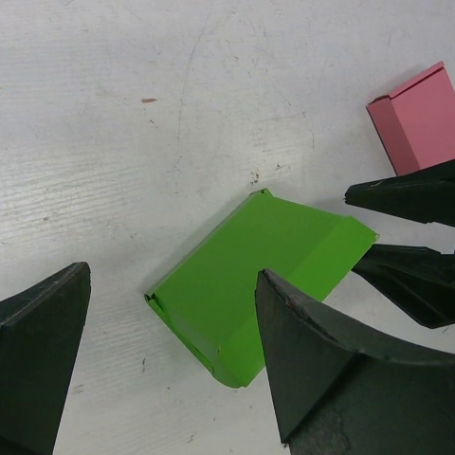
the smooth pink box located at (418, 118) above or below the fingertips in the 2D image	above
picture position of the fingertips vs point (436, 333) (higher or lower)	higher
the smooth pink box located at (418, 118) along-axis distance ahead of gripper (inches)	9
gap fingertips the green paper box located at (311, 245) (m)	0.12
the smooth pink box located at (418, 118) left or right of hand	right
